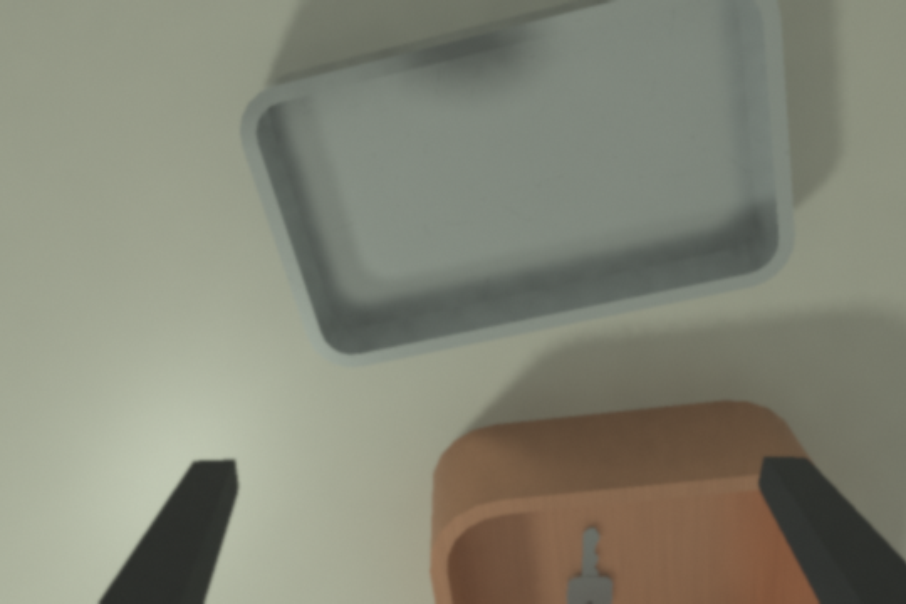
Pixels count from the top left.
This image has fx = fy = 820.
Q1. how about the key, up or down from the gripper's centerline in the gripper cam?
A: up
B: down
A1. B

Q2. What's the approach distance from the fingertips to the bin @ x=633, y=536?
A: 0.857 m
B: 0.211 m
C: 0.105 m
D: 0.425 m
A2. B

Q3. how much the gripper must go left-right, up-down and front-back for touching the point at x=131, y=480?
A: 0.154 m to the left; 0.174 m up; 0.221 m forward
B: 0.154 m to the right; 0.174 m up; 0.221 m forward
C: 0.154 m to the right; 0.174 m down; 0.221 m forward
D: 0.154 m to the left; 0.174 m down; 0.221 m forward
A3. D

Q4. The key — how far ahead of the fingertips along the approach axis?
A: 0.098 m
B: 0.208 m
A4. B

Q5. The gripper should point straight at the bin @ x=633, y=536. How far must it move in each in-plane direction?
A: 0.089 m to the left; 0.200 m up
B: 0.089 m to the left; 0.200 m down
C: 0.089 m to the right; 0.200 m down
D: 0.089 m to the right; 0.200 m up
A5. C

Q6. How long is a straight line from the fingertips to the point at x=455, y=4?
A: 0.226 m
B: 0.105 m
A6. A

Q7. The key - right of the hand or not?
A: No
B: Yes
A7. B

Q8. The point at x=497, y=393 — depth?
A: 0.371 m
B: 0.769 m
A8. A

